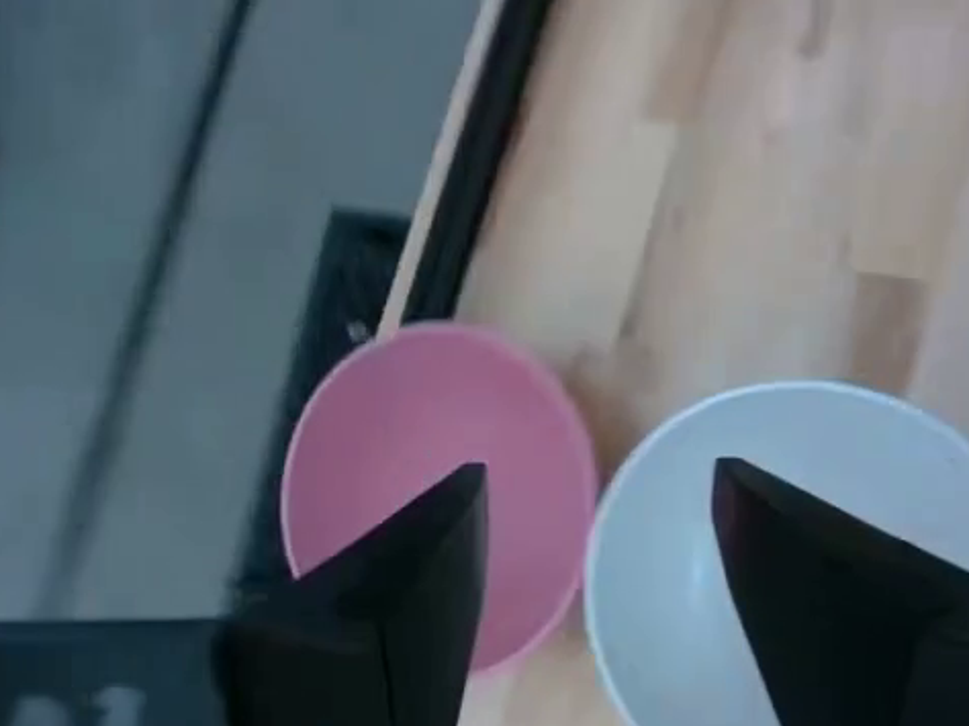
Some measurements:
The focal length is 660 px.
Could you work out how far sideways the hand needs to shift to line up with the pink bowl near (436, 399)?
[A] 0.060 m right
[B] 0.060 m left
B
Operator check: the white bowl near (845, 440) left or right of TCP?
[A] right
[B] left
A
Advance the TCP 0.3 m along its approach direction: would it remain short of the white bowl near (845, 440)?
[A] No
[B] Yes
A
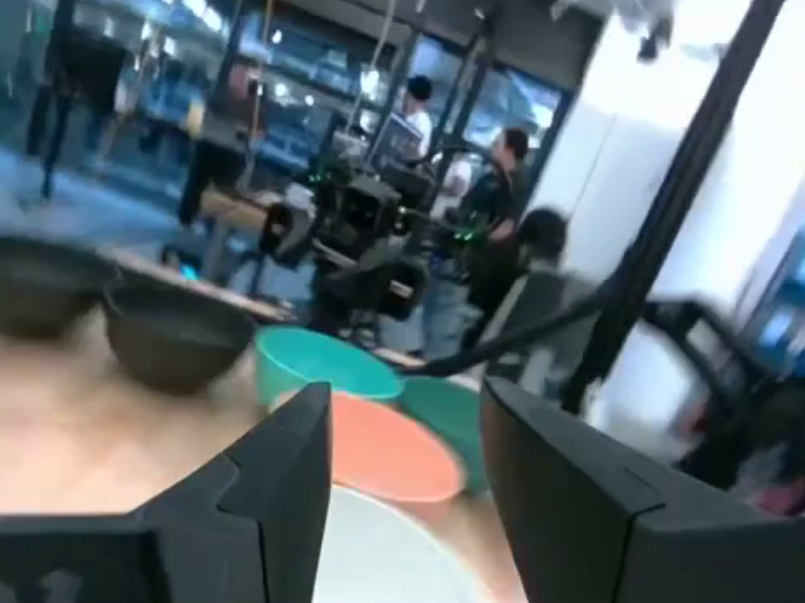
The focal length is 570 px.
Advance the TCP 0.7 m along its approach direction: would it remain short of the orange bowl near (393, 463)?
[A] Yes
[B] No
B
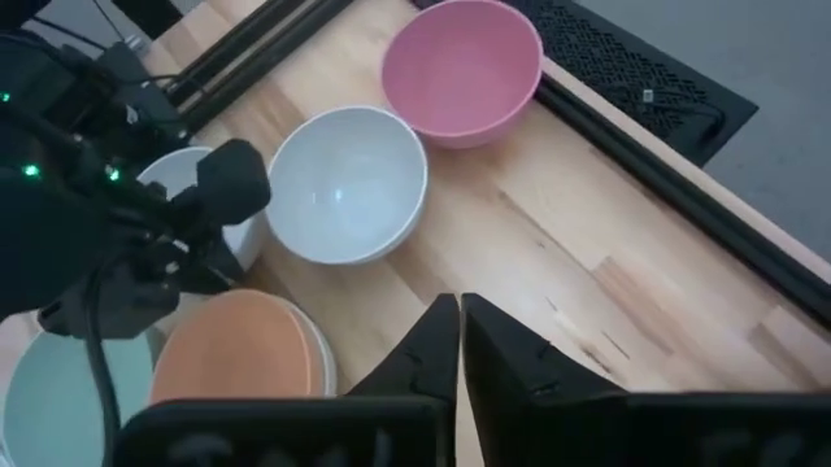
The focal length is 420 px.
Advance the TCP 0.2 m along its approach direction: would it remain short of the pink bowl near (462, 59)?
[A] Yes
[B] No
A
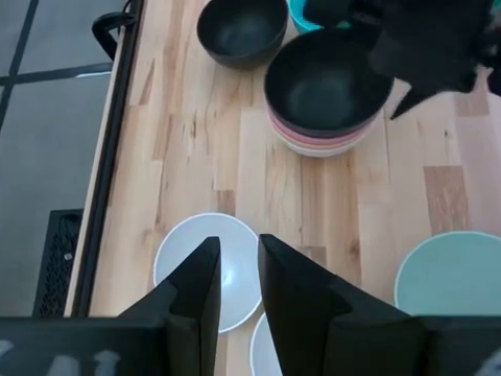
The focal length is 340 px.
Advance the TCP 0.2 m along its approach direction: would it remain short of the white bowl near (206, 225)?
[A] No
[B] Yes
B
